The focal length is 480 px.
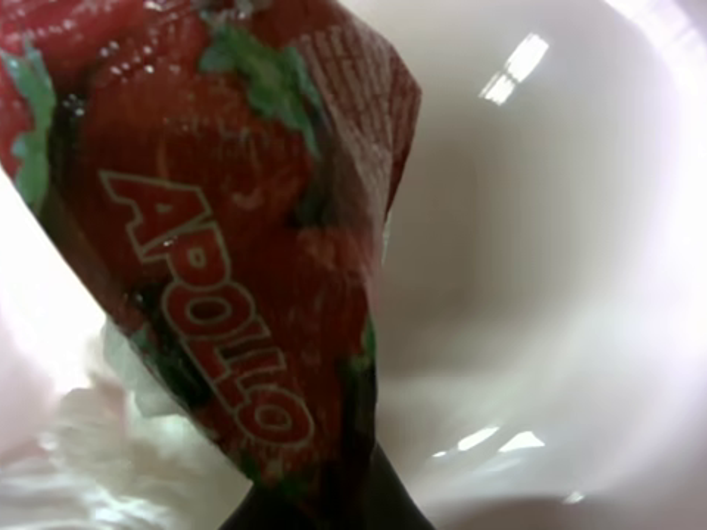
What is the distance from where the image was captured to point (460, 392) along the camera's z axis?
115mm

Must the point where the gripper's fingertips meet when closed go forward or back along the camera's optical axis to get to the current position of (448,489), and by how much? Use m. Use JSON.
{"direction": "forward", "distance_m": 0.024}

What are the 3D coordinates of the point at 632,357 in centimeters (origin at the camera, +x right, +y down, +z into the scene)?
(5.9, 1.9, 10.3)

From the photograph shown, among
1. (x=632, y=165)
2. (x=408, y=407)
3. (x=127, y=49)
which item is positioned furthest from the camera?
(x=408, y=407)

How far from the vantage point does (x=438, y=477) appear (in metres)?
0.120

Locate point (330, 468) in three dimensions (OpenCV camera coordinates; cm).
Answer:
(-0.3, 2.9, 6.9)

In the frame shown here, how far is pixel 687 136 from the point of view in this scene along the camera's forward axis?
0.287ft

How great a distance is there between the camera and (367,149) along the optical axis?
0.076 m

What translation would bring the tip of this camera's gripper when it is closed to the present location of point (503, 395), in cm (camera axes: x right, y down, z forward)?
(4.0, -0.4, 1.9)

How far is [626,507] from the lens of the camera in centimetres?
11.0

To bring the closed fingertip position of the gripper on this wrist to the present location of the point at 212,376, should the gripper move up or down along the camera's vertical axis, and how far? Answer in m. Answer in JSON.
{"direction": "up", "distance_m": 0.020}

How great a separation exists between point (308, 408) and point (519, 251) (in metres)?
0.061

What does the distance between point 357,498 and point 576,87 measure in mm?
84

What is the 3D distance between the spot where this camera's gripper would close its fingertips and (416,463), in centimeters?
3.7

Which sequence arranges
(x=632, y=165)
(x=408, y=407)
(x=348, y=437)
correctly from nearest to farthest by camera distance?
(x=348, y=437) < (x=632, y=165) < (x=408, y=407)

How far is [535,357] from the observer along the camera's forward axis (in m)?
0.110

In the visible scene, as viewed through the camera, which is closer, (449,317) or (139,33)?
(139,33)

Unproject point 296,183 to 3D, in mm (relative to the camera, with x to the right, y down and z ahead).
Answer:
(-7, -10, 60)

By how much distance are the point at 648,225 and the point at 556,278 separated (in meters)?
0.020

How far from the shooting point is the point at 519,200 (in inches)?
4.03

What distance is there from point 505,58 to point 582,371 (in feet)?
0.225

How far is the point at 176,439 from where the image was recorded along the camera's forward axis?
0.122 metres

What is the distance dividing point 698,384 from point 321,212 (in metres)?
0.088

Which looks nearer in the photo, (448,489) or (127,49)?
(127,49)

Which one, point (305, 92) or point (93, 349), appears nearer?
point (305, 92)

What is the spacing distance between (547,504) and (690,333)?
5.0 cm

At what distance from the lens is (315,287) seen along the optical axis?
0.064 m
